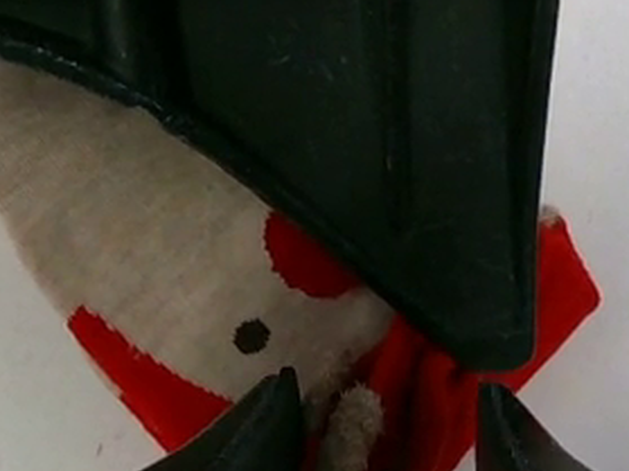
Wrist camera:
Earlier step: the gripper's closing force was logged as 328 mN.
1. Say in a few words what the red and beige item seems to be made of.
Soft fabric
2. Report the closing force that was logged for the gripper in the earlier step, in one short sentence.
The logged closing force was 328 mN.
3. Tell me the distance from the viewpoint to the spot @ 129,244. Give it in metres. Number only.
0.178
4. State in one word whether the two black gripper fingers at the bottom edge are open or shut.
Open
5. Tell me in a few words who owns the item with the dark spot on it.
Can't tell from the photo
